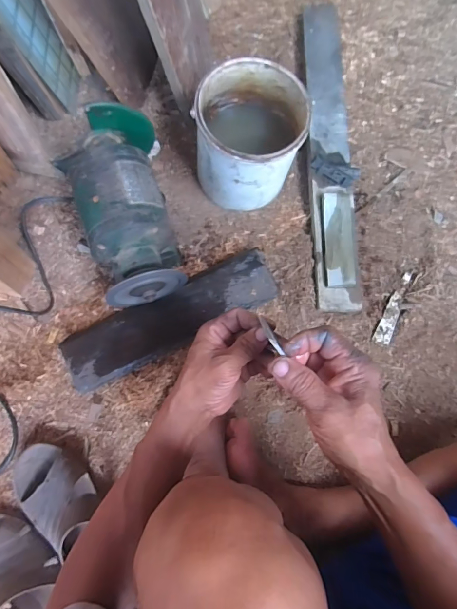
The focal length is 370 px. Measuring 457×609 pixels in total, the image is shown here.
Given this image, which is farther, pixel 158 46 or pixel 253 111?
pixel 253 111

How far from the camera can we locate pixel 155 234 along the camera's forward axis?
542 mm

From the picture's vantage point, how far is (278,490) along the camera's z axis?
577 mm

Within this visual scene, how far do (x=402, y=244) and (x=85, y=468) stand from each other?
70.6cm

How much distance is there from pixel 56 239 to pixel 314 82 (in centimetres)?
60.0

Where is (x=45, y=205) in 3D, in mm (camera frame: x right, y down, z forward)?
(-348, -188, 708)

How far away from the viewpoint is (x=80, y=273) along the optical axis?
686 mm

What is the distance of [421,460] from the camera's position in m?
0.556

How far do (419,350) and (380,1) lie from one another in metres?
0.772

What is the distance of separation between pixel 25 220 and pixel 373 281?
2.168ft

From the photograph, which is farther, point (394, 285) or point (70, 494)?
point (394, 285)

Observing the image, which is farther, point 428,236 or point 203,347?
point 428,236

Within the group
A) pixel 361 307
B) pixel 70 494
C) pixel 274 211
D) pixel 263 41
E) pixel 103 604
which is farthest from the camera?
pixel 263 41

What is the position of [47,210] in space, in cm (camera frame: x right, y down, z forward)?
(-34.3, -17.8, 70.6)

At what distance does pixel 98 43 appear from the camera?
626mm

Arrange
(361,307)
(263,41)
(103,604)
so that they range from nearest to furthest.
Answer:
(103,604), (361,307), (263,41)

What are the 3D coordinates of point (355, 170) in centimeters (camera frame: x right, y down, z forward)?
(24.6, -25.8, 72.0)

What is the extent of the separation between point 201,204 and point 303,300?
10.78 inches

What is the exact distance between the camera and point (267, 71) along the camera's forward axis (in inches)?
23.73

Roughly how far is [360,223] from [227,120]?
1.053 ft

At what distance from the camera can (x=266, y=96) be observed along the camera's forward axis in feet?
2.137

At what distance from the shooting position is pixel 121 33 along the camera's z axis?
68.3cm

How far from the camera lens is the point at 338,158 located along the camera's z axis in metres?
0.721
